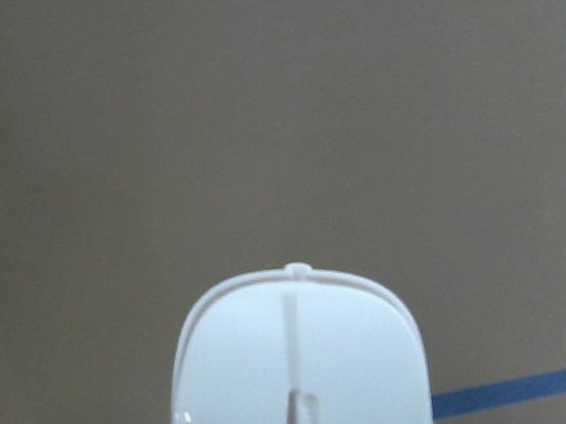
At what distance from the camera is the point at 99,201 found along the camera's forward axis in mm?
204

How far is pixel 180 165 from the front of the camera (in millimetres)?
212

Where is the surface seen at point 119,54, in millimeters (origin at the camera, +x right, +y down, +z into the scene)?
(-57, -55, 202)

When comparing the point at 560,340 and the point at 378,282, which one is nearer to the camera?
the point at 378,282

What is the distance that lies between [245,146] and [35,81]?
0.252 ft

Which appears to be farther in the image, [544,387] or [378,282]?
[544,387]

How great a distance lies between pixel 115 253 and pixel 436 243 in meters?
0.129

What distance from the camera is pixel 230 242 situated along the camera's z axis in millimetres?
220

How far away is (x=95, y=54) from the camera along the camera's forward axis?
7.86 inches

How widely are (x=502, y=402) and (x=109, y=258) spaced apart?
178 mm

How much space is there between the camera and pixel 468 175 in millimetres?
251

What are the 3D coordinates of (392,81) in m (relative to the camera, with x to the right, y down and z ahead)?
(0.044, -0.052, 0.237)

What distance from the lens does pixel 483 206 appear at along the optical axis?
0.255 metres

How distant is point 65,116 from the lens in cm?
19.8

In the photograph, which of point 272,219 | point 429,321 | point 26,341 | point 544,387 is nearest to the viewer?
point 26,341

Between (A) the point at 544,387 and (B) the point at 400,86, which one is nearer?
(B) the point at 400,86

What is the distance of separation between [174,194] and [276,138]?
0.144 ft

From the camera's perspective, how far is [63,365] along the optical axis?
8.01 inches

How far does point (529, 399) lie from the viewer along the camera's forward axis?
26.8cm

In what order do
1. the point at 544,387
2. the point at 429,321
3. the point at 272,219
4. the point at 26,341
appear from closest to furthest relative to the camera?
the point at 26,341 → the point at 272,219 → the point at 429,321 → the point at 544,387

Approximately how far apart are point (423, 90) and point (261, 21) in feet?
0.237

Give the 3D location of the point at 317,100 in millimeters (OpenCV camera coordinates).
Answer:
(13, -43, 227)

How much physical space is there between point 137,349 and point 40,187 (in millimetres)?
67
